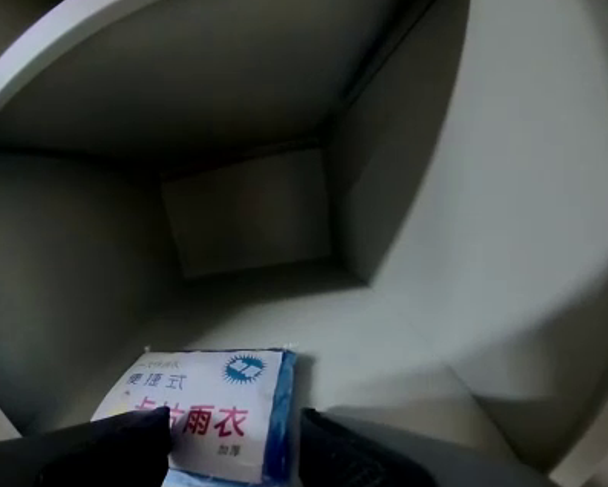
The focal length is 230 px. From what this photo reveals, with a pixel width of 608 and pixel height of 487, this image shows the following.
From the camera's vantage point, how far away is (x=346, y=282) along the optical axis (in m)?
0.301

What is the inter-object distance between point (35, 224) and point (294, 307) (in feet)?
0.861

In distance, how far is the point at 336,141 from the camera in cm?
32.0

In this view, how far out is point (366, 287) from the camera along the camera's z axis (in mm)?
278

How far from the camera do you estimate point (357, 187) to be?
0.276m

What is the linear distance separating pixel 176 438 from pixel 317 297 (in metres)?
0.210

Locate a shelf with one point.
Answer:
(209, 17)

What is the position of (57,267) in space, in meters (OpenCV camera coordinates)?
(-0.208, 0.009, 0.127)

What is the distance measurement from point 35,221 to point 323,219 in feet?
1.310

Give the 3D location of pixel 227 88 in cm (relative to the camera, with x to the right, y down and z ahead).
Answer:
(-5.3, -12.7, 16.8)

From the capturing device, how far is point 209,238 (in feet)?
1.343

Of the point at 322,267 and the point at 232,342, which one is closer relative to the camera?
the point at 232,342

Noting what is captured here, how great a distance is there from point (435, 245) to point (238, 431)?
156mm

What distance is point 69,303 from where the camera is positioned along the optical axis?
13.2 cm

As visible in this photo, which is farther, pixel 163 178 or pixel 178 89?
pixel 163 178

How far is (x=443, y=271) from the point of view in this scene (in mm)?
146

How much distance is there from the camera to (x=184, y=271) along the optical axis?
0.414 m

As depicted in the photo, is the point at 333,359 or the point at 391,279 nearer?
the point at 333,359
